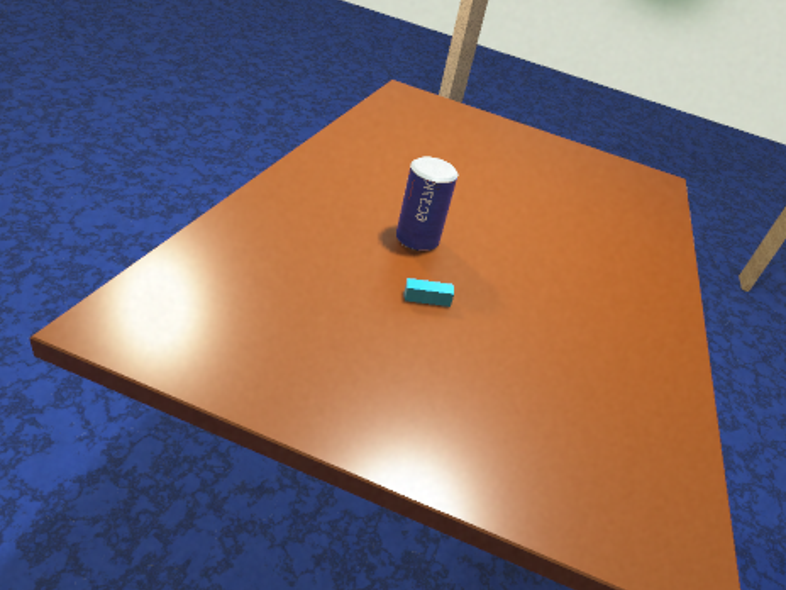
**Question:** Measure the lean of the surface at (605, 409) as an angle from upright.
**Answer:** 90 deg

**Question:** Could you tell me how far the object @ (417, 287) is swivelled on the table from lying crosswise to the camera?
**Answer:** 0 deg

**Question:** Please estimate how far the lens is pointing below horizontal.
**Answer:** 40 deg

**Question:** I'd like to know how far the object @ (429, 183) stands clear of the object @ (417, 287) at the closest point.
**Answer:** 9cm

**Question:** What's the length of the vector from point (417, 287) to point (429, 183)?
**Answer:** 14cm

